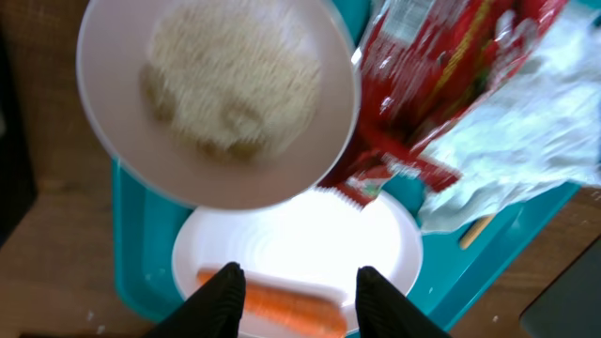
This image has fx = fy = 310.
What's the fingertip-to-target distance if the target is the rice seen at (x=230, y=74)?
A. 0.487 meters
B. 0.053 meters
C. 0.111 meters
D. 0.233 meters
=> C
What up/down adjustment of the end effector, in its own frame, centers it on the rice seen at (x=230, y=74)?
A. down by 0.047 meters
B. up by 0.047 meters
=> B
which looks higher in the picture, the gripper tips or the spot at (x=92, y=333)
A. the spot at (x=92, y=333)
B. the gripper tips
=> B
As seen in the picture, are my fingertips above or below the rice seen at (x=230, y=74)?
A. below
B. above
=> A
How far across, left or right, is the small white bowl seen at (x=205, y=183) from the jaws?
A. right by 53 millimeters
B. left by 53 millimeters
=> B
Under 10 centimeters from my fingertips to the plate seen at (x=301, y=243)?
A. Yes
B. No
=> B
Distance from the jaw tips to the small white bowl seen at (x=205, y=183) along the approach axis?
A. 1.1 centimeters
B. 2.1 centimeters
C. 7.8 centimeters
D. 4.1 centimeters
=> C
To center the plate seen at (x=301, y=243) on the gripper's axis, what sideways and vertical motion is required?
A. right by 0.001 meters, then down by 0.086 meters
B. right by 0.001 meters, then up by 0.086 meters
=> A
